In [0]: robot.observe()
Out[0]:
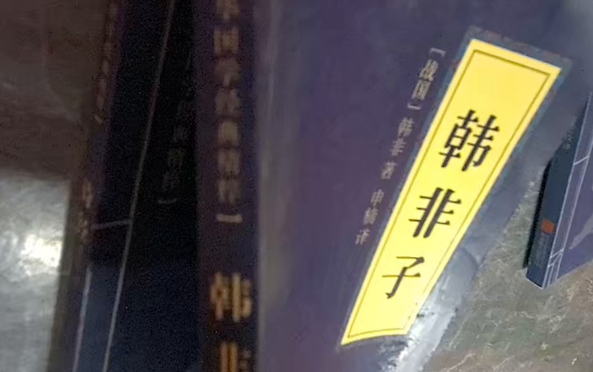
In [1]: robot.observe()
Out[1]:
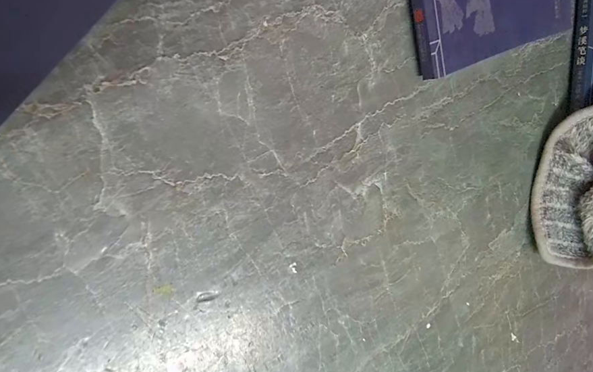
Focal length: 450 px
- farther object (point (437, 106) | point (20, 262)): Point (437, 106).
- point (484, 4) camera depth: 284 mm.
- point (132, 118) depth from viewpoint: 175 mm.
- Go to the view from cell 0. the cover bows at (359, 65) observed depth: 99 mm.
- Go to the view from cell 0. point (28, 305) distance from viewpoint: 108 mm.
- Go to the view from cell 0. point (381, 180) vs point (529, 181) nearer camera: Point (381, 180).
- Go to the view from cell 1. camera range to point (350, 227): 252 mm.
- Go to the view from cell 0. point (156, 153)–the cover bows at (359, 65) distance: 47 mm.
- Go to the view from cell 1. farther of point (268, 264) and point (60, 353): Point (268, 264).
